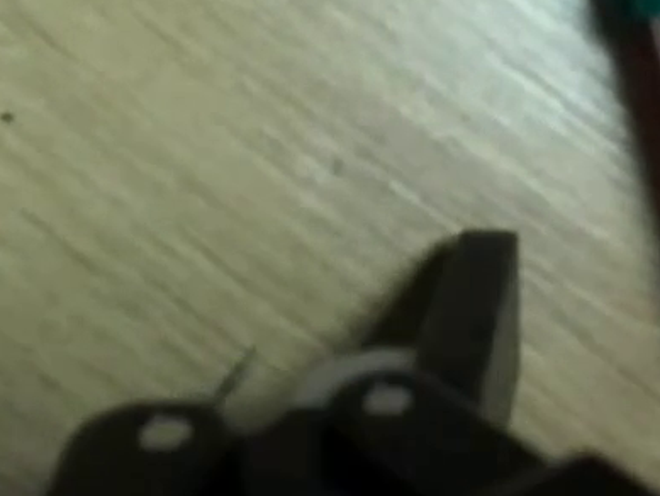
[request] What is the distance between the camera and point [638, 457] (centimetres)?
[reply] The estimated depth of point [638, 457] from the camera is 16.5 cm.
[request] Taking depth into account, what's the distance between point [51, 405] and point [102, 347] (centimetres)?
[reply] The distance of point [51, 405] from point [102, 347] is about 0.9 cm.
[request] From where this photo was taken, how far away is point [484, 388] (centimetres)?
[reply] Point [484, 388] sits 12.9 cm from the camera.
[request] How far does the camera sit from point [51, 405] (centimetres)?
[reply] In this image, the depth of point [51, 405] is roughly 16.5 cm.
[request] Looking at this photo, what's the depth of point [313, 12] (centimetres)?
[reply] From the viewpoint of this photo, point [313, 12] is 16.1 cm away.
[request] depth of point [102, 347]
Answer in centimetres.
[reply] The z-distance from the camera to point [102, 347] is 16.4 cm.
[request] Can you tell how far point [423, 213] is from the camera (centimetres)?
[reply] Point [423, 213] is at a depth of 16.3 cm.
